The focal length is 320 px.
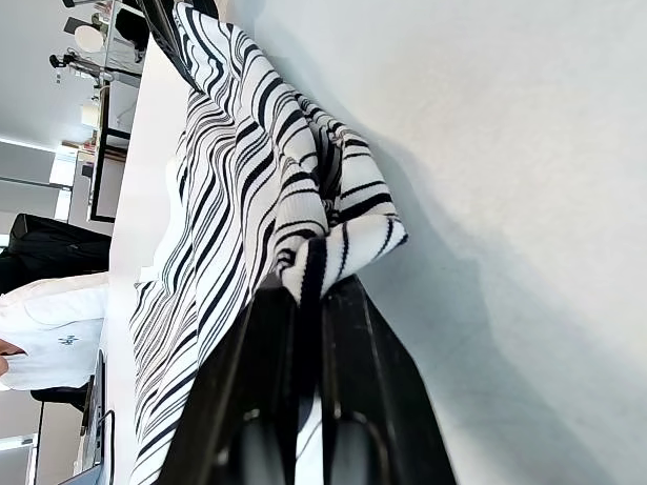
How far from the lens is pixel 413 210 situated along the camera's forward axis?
0.098 metres

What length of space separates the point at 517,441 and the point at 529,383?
13 millimetres

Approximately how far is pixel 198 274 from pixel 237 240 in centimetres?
6.1

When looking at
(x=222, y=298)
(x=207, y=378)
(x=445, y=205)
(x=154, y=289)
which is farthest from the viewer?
(x=154, y=289)

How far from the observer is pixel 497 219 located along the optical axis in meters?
0.080

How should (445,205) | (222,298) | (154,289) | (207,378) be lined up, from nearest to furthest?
(207,378) < (445,205) < (222,298) < (154,289)

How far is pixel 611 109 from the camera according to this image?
0.222ft

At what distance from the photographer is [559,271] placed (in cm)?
6.9

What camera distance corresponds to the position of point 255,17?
0.742ft

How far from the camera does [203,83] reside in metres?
0.242

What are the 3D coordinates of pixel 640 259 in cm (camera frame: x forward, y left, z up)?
(6.0, -6.0, -0.3)

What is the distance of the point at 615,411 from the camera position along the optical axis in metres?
0.059

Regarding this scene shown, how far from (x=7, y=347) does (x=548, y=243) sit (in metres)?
1.210

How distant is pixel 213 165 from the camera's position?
0.729 ft

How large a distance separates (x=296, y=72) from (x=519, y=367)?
16.4 centimetres

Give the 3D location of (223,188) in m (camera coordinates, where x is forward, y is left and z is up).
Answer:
(0.200, 0.062, 0.033)

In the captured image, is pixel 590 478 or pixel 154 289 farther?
pixel 154 289

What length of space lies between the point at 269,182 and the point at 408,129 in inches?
2.75

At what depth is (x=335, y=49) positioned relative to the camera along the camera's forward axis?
148 millimetres

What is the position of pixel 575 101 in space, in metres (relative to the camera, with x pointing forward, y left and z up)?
(0.073, -0.057, 0.031)

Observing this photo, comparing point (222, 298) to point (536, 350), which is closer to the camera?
point (536, 350)

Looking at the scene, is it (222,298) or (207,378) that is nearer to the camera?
(207,378)
